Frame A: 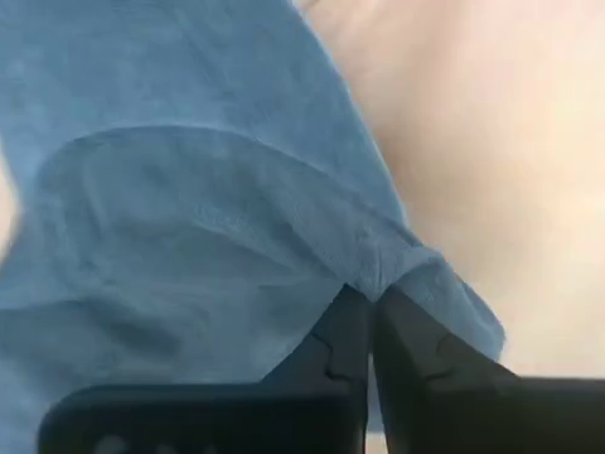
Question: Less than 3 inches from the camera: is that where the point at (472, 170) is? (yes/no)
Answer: No.

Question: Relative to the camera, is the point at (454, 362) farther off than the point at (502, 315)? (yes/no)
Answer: No.

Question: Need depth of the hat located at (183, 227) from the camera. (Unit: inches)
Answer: 6.4

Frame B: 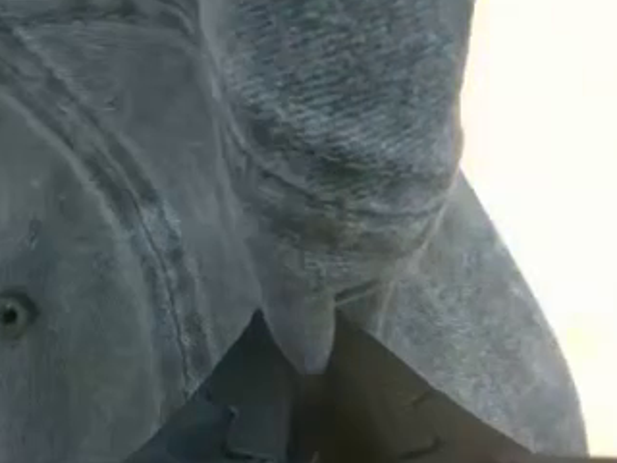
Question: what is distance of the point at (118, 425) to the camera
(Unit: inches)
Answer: 4.6

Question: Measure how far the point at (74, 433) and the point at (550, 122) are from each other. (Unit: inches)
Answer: 12.1

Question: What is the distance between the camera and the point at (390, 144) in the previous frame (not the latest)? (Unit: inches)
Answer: 6.3

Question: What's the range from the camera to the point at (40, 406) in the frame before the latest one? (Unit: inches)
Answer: 7.7

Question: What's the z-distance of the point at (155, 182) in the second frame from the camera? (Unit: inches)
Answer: 4.7

